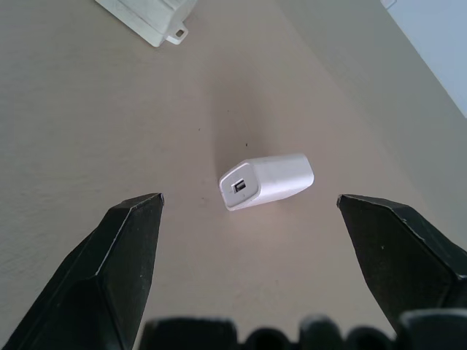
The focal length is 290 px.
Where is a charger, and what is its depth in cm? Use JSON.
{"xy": [267, 180], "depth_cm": 16.6}
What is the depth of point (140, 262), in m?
0.08
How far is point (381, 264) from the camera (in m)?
0.08
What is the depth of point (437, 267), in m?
0.06
